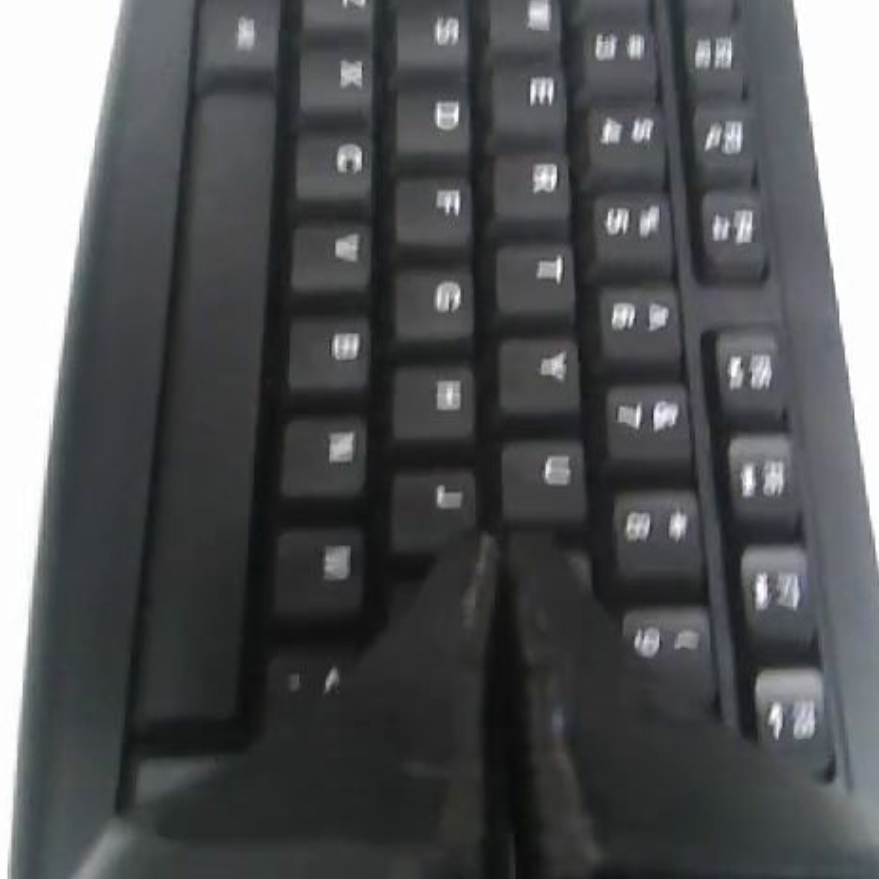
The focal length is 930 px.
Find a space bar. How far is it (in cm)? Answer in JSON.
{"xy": [197, 574], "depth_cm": 15.6}
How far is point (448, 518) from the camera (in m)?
0.158
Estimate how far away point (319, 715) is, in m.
0.072
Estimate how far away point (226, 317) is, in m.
0.171
